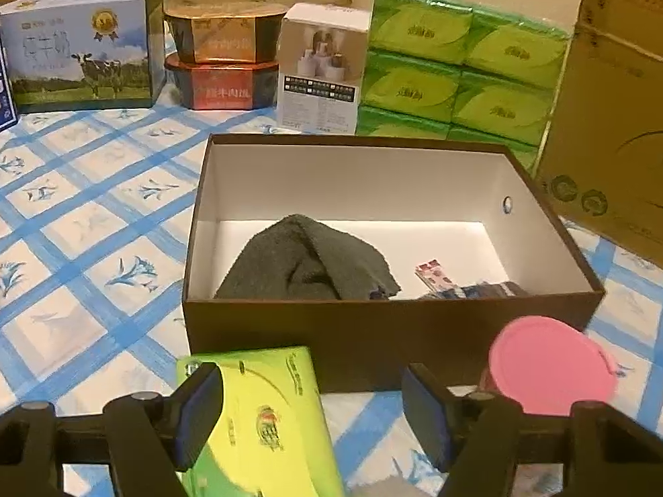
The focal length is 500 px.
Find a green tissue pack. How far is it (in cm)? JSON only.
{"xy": [402, 84], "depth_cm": 64.9}
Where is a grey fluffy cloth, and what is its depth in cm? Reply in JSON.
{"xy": [298, 258], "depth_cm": 47.8}
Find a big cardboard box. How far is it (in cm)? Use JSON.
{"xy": [462, 206], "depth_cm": 59.7}
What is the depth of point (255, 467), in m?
0.283
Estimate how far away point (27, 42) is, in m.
0.709
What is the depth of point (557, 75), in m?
0.574
